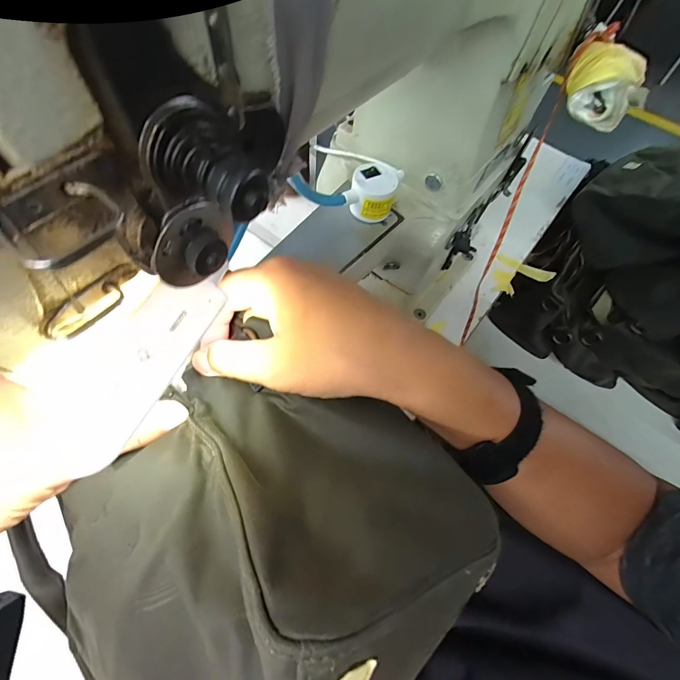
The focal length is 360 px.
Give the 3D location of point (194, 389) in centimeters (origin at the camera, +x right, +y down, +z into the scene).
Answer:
(-9.1, 3.1, 22.4)

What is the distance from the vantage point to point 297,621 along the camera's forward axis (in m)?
0.107

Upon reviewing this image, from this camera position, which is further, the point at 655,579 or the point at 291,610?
the point at 655,579

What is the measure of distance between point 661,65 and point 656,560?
262.7 cm

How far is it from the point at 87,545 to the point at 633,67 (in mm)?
385

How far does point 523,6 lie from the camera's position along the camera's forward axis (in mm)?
186

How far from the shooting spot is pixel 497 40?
20.5 cm

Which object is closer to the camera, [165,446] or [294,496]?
[294,496]

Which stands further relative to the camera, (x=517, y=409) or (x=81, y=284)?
(x=517, y=409)

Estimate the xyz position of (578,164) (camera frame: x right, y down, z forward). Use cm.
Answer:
(39.3, -29.0, 58.9)

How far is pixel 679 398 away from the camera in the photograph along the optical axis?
56.5 centimetres

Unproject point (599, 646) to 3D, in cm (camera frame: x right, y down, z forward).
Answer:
(25.5, 30.1, 35.1)

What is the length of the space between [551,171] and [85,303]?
68.5 centimetres

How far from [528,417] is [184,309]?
0.205 m

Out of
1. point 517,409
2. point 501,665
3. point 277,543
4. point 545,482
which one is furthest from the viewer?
point 501,665

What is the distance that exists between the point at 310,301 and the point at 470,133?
18.8 cm

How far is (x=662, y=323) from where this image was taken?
527 mm

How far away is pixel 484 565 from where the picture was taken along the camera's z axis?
0.145m

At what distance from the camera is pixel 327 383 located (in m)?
0.181

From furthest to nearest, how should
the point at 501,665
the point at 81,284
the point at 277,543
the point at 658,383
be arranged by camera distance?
the point at 658,383
the point at 501,665
the point at 277,543
the point at 81,284

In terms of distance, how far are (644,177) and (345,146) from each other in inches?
19.01

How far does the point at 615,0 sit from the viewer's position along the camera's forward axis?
1.826 metres

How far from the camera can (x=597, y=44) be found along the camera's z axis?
207mm
